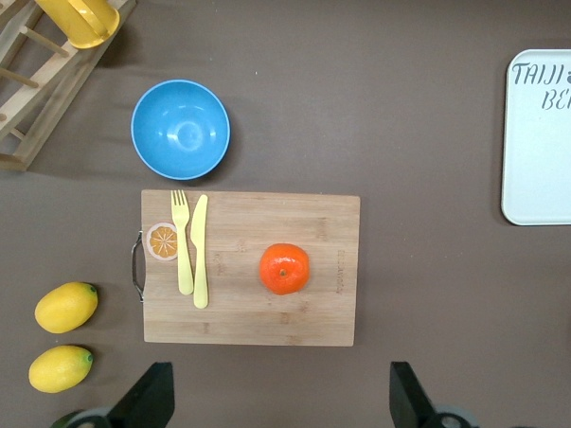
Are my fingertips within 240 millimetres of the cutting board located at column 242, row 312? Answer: No
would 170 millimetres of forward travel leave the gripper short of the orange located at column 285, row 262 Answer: Yes
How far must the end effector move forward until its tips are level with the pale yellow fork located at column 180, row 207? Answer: 39.1 centimetres
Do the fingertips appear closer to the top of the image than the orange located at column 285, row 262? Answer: No
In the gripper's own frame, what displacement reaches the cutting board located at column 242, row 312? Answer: Left 8.9 centimetres, down 10.1 centimetres and forward 40.1 centimetres
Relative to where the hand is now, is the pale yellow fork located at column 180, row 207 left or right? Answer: Left
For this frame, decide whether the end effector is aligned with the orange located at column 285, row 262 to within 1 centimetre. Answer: No
